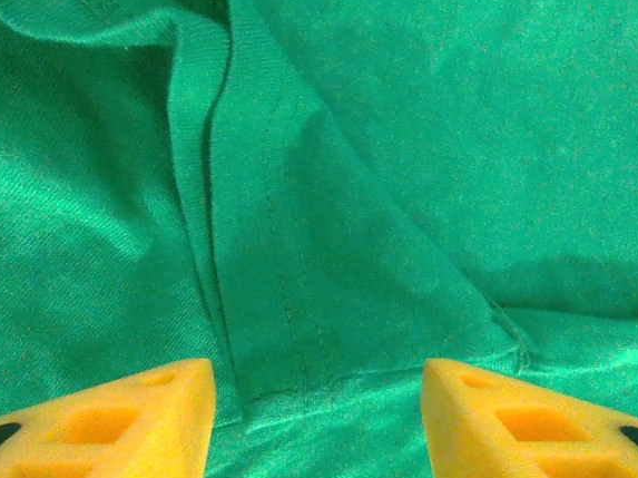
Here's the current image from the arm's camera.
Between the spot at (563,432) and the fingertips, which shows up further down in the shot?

the spot at (563,432)

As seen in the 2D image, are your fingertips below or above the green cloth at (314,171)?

below

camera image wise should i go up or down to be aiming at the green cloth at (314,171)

up

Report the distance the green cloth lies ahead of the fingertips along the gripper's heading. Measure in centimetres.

~3.5 centimetres

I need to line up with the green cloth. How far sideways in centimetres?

left by 0.1 centimetres

